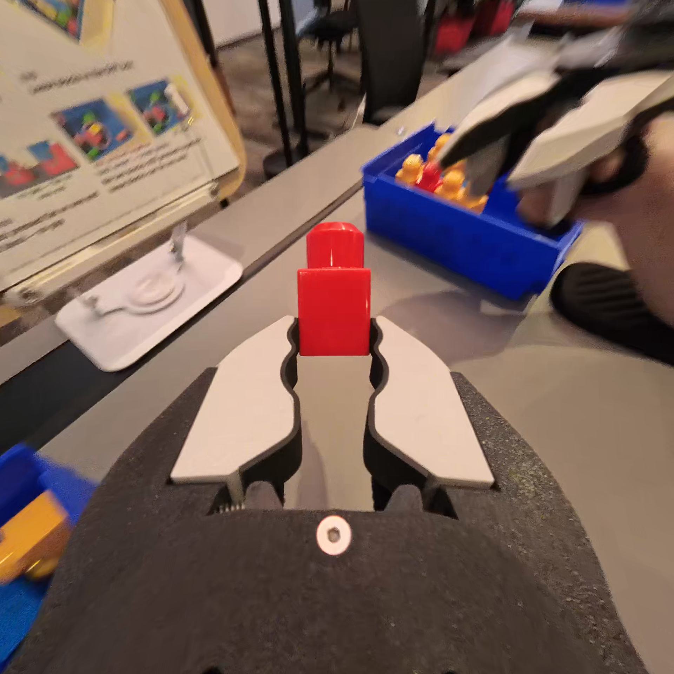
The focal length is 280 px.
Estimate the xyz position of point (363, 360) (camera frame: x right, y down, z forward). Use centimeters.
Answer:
(3.2, 2.9, 35.1)

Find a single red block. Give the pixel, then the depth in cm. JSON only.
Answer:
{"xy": [334, 310], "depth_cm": 12.2}

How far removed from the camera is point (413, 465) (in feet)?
0.214

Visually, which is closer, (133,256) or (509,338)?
(509,338)

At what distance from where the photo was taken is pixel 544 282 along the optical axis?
0.347 meters

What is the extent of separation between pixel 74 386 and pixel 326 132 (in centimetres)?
257.0

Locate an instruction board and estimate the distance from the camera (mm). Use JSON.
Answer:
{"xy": [109, 127], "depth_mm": 252}

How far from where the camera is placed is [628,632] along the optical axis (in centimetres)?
21.4

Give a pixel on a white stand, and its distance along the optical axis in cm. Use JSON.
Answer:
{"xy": [146, 302], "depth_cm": 39.5}

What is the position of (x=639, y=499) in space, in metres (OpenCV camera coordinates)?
(0.280, 0.151, 0.262)

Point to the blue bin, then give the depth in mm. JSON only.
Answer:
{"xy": [456, 233], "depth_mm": 380}

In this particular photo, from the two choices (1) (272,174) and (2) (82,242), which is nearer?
(2) (82,242)

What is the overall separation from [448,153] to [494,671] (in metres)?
0.209

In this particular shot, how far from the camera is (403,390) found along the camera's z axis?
86mm

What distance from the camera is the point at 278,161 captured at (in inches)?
77.44

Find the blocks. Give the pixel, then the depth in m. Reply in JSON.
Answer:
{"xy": [430, 175], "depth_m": 0.416}

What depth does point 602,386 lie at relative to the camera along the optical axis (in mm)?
325

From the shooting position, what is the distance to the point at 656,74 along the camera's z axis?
14.4cm

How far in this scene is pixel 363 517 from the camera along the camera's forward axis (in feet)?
0.170

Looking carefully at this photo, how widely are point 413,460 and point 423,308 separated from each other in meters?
0.351

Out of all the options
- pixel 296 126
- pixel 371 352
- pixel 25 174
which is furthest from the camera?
pixel 296 126

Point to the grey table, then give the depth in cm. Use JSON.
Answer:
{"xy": [547, 419], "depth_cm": 30.6}

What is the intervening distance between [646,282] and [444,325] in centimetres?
19.6
